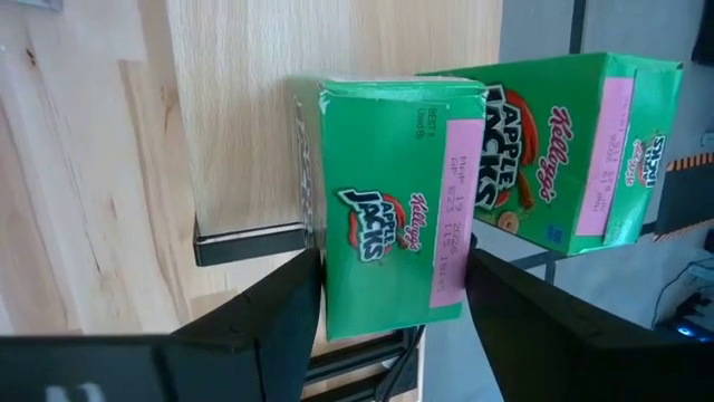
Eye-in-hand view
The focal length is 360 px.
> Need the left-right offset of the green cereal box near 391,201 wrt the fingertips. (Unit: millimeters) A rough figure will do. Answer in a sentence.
Measured sideways from the fingers, the position of the green cereal box near 391,201 is 3 mm to the left.
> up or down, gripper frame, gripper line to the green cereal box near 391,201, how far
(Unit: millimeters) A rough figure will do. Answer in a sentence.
To line the gripper up with the green cereal box near 391,201 in its own frame, it must move 24 mm up.
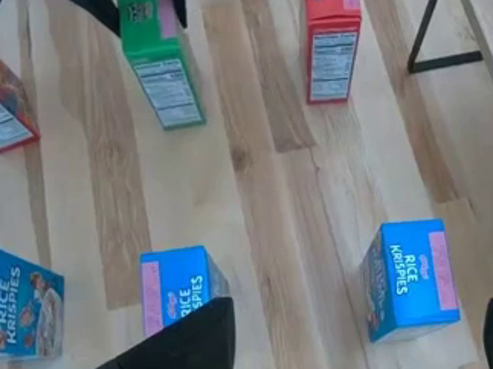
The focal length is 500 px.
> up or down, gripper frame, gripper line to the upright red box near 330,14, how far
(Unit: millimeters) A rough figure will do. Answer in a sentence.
To line the gripper up with the upright red box in its own frame, it must move 83 mm up.
